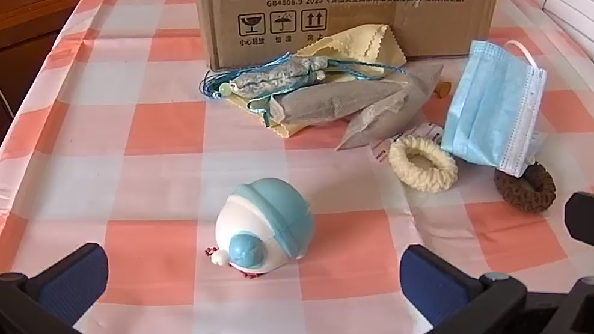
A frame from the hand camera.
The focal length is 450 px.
To reach the blue face mask, the round blue-and-white plush toy would have to move horizontally in the image, toward the right.
Compared with the round blue-and-white plush toy, the cream scrunchie sits to the right in the photo.
Vertical direction of the blue face mask from the round blue-and-white plush toy in the frame: up
In image terms, the vertical direction the blue face mask must move to reach the cream scrunchie is down.
